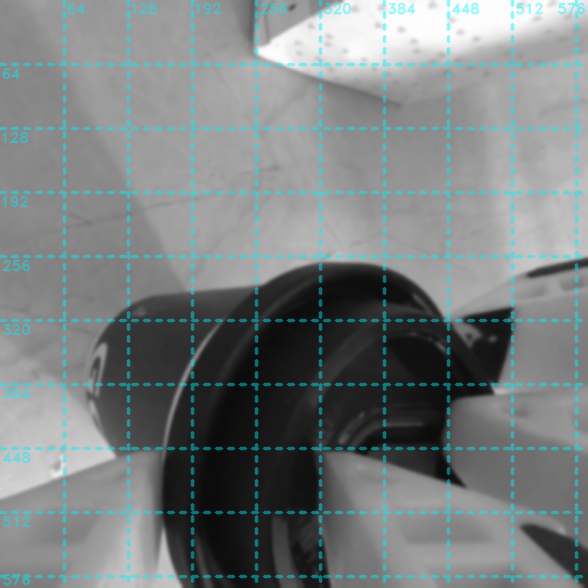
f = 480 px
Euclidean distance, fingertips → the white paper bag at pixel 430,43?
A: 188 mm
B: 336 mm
A

